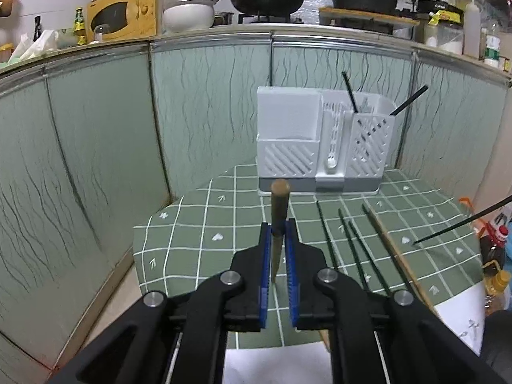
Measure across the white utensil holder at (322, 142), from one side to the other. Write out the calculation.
Real size ~ 19.0 cm
Opposite edges: (325, 192), (329, 89)
Size in the image = sqrt((329 - 325)**2 + (192 - 89)**2) = 103 px
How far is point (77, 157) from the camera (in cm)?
49.6
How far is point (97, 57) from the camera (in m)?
0.50
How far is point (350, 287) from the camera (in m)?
0.07
